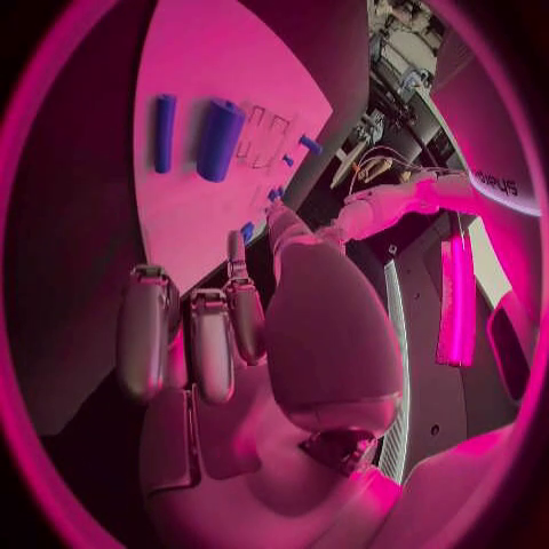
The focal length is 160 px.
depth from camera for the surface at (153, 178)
Seen from the camera, the surface at (153, 178) lies at a depth of 10.6 cm.
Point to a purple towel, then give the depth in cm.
I don't see a purple towel.
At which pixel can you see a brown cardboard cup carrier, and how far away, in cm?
I don't see any brown cardboard cup carrier in this image.
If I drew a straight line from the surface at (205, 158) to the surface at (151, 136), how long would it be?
The estimated distance from the surface at (151, 136) to the surface at (205, 158) is 5.1 cm.
